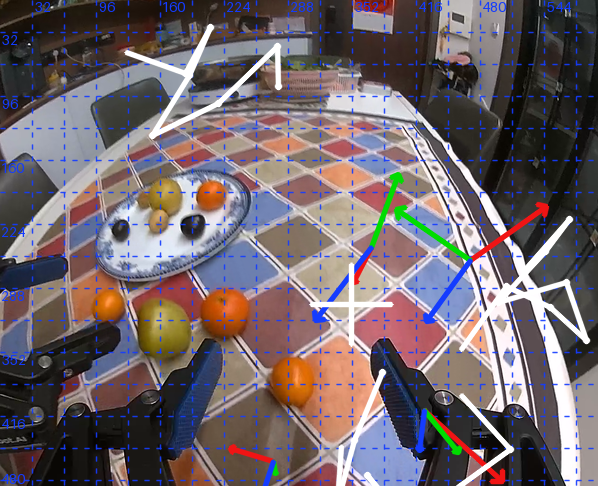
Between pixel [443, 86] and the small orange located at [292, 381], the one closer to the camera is the small orange located at [292, 381].
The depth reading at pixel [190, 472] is 13.1 centimeters.
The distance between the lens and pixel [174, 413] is 6.3 centimeters.
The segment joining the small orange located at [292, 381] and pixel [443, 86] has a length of 224.7 centimeters.
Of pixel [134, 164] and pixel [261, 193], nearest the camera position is pixel [261, 193].
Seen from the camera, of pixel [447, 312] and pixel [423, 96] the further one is pixel [423, 96].
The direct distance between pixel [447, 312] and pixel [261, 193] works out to 27.8 centimeters.
